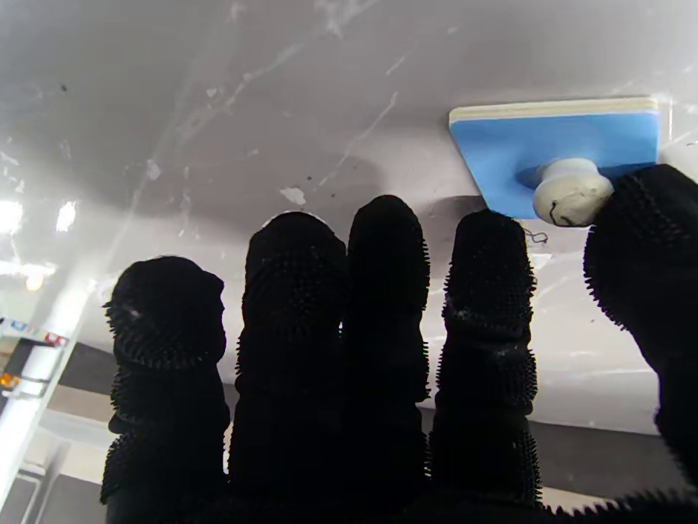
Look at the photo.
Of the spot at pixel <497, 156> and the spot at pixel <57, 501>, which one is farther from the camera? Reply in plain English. I'd go with the spot at pixel <57, 501>.
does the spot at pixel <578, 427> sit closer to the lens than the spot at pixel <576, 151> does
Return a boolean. False
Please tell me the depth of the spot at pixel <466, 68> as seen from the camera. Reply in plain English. That's 67 mm.
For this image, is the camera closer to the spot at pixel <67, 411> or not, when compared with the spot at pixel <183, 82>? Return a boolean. False
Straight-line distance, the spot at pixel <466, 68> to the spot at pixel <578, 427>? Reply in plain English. I get 368 mm.
